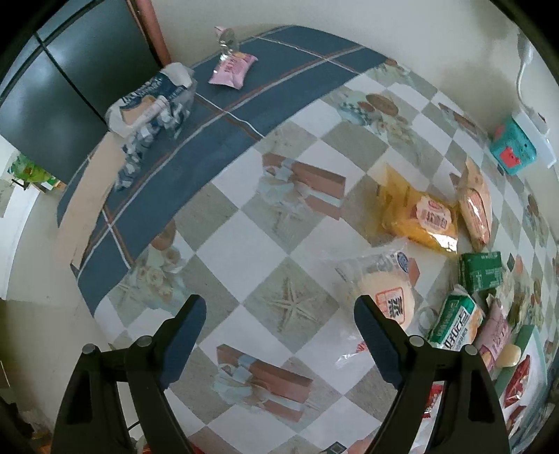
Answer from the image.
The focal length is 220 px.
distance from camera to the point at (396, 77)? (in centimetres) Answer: 27.0 centimeters
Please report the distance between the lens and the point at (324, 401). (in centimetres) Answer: 16.0 centimeters
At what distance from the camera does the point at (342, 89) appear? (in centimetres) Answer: 25.9 centimeters
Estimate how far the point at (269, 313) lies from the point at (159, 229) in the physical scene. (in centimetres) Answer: 15.1 centimeters
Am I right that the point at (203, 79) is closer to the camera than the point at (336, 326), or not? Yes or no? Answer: No
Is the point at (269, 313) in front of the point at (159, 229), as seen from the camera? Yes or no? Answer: Yes
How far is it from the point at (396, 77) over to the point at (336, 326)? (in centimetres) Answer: 42.9 centimeters
